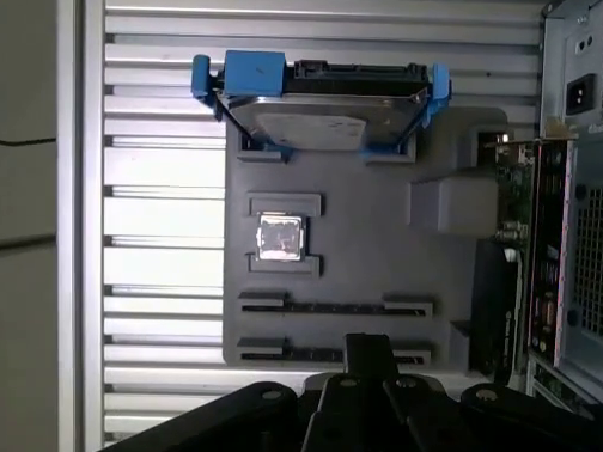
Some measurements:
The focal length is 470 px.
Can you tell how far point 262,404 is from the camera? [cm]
It's about 10.5cm away.
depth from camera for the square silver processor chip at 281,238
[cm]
The camera is 35.4cm from the square silver processor chip at 281,238.
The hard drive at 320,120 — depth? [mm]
It's roughly 252mm from the lens.
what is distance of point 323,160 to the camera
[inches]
About 14.1in from the camera.
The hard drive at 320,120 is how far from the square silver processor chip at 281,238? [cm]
Looks like 12.4cm.
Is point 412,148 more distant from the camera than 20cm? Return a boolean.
true
